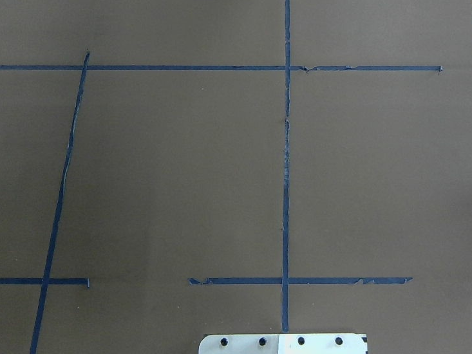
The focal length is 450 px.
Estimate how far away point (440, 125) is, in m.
0.856
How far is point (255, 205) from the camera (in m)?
0.800
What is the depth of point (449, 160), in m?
0.830
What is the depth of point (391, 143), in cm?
84.7
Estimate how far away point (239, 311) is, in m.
0.737
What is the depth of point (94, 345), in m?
0.716
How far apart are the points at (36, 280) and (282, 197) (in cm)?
43.3
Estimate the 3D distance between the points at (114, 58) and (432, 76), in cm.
63.5
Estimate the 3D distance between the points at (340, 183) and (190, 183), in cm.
27.2
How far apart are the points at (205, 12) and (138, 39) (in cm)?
14.6
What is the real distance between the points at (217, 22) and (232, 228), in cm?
42.3
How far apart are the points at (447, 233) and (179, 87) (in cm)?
56.9
